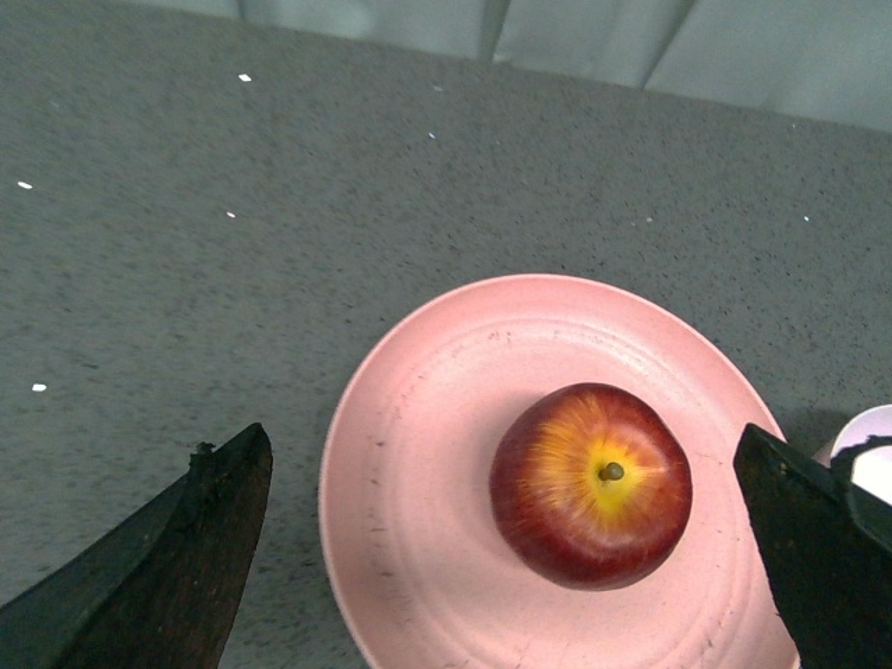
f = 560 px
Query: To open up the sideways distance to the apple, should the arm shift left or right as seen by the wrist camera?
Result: left
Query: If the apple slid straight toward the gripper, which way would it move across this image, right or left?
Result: left
